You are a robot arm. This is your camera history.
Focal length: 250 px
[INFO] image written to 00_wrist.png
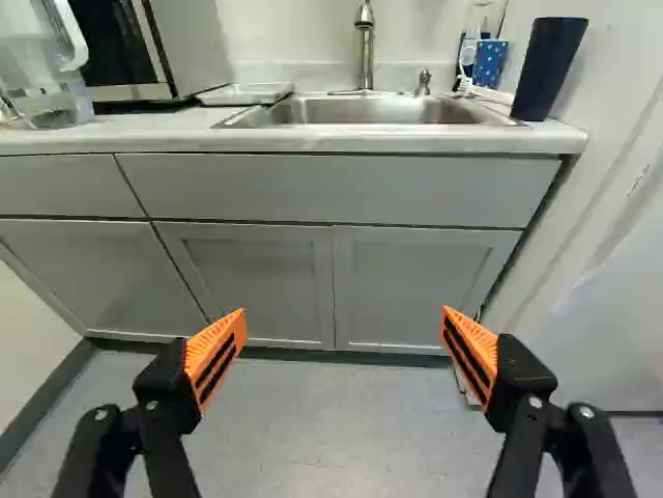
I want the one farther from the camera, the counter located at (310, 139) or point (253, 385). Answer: Comparing how far the counter located at (310, 139) and point (253, 385) are from the camera, the farther is point (253, 385).
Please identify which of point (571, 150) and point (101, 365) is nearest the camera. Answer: Between point (101, 365) and point (571, 150), the nearer to the camera turns out to be point (571, 150).
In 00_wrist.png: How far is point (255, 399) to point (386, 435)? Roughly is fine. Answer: Taking depth into account, point (255, 399) and point (386, 435) are 46 cm apart.
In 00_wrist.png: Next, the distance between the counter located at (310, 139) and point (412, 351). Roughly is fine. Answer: Measured in 3D, the distance from the counter located at (310, 139) to point (412, 351) is 79 cm.
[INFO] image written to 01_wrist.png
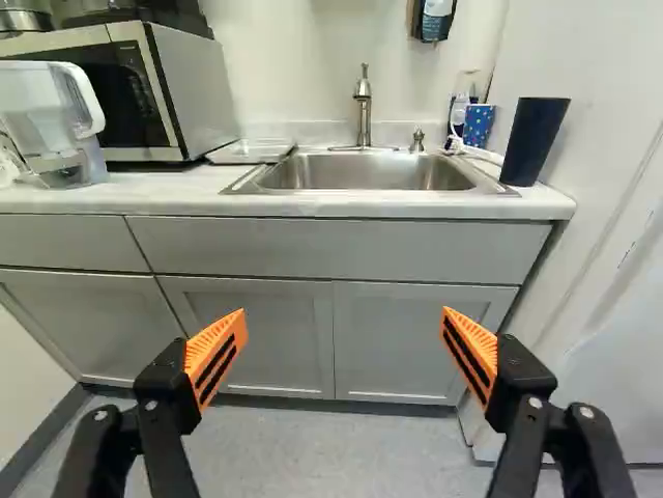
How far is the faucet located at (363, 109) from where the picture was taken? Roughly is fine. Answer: The faucet located at (363, 109) has a depth from the camera of 82 cm.
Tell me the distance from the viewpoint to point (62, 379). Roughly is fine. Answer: Point (62, 379) is at a depth of 85 cm.
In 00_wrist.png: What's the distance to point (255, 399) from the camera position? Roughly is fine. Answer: Point (255, 399) sits 86 cm from the camera.
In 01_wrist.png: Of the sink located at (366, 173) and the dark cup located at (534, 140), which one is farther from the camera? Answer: In terms of distance to the camera, between the dark cup located at (534, 140) and the sink located at (366, 173) the larger belongs to the sink.
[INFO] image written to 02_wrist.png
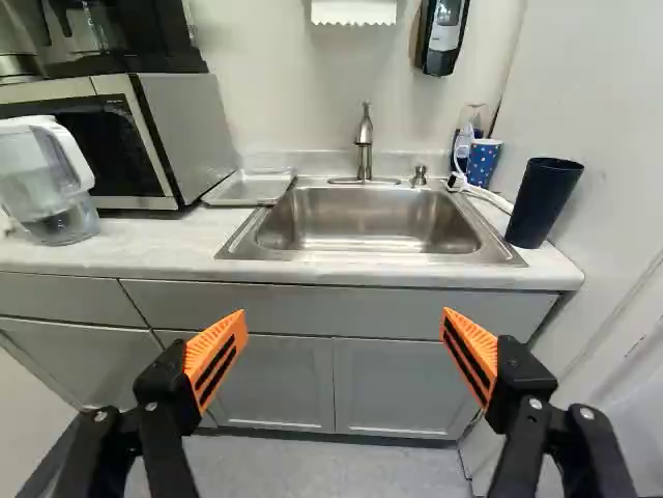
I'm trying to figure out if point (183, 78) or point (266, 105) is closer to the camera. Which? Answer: Of point (183, 78) and point (266, 105), the camera is closer to point (183, 78).
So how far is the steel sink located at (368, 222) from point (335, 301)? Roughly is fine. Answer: distance from the steel sink located at (368, 222) to point (335, 301) is roughly 46 cm
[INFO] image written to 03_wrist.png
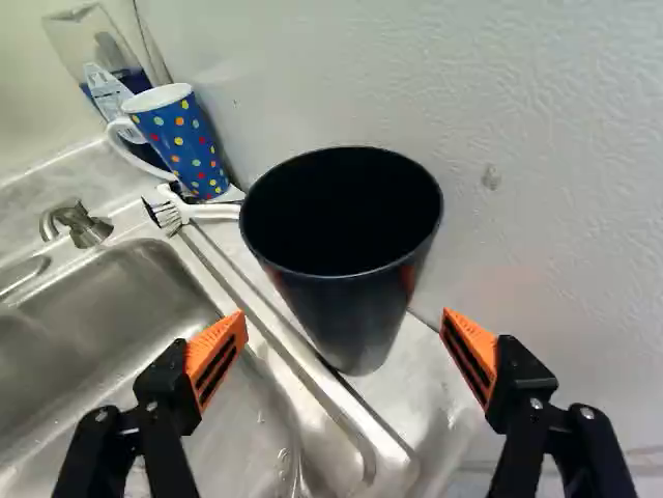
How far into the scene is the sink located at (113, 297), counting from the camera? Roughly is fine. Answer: Relative to the camera, the sink located at (113, 297) sits at a depth of 38 cm.
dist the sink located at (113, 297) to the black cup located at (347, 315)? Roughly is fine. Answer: The distance separating the sink located at (113, 297) and the black cup located at (347, 315) is roughly 45 cm.
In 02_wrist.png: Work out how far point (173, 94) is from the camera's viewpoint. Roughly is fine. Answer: Point (173, 94) has a depth from the camera of 59 cm.
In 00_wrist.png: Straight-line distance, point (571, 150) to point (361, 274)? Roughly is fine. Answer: The distance of point (571, 150) from point (361, 274) is about 53 cm.
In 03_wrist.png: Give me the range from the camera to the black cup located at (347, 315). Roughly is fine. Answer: Seen from the camera, the black cup located at (347, 315) lies at a depth of 11 cm.
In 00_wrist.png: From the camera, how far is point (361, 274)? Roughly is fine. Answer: The distance from the camera to point (361, 274) is 72 cm.
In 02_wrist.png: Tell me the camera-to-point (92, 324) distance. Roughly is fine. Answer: Point (92, 324) is at a depth of 62 cm.
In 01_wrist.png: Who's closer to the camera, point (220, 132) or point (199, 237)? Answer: Between point (199, 237) and point (220, 132), the nearer to the camera turns out to be point (199, 237).
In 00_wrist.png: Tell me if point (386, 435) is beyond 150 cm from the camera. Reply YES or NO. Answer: NO
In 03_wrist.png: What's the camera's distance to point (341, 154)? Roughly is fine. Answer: Measured from the camera, point (341, 154) is 14 cm away.
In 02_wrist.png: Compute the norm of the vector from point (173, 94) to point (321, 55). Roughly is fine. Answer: The distance of point (173, 94) from point (321, 55) is about 46 cm.
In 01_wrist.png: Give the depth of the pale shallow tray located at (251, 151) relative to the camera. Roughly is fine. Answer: Relative to the camera, the pale shallow tray located at (251, 151) sits at a depth of 78 cm.
